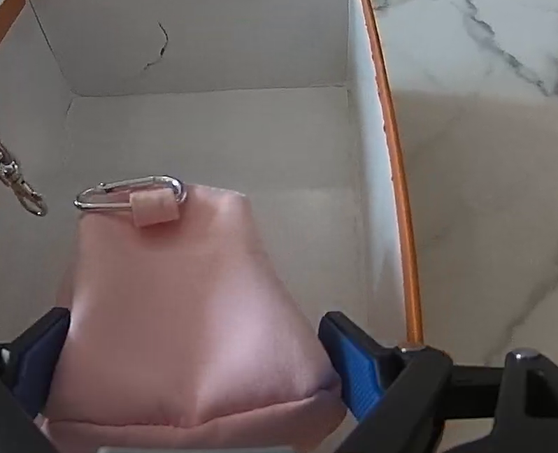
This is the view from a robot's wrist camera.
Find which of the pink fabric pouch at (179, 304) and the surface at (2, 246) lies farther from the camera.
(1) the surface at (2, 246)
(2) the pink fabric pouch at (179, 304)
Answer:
1
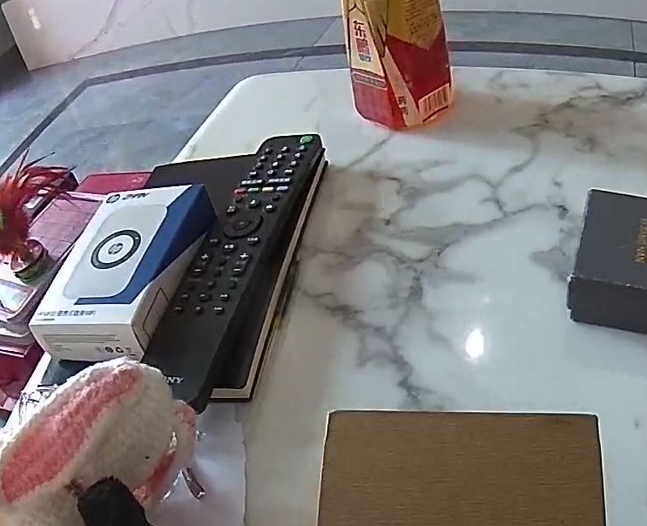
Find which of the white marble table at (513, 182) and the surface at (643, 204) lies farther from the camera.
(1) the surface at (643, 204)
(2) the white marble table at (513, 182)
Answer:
2
